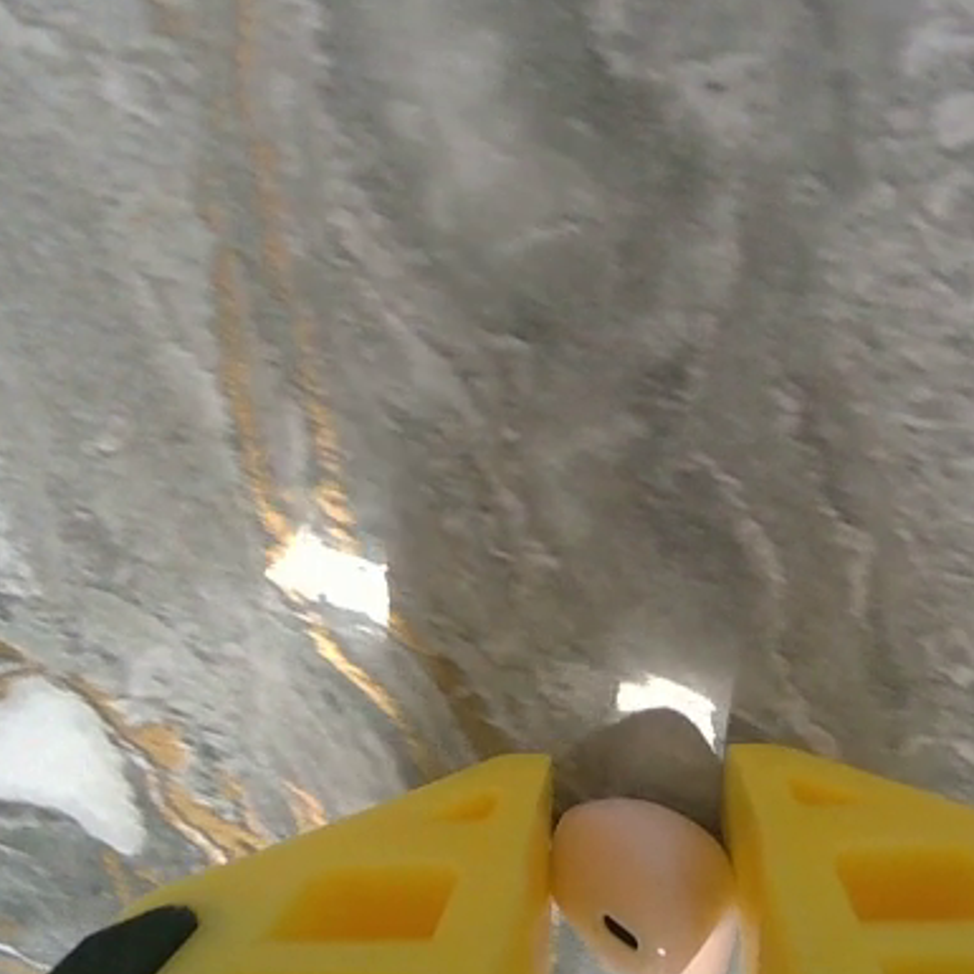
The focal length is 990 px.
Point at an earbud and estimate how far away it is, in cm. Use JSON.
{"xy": [638, 876], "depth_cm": 8.7}
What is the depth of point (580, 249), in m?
0.08
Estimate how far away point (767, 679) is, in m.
0.09
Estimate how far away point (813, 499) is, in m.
0.08
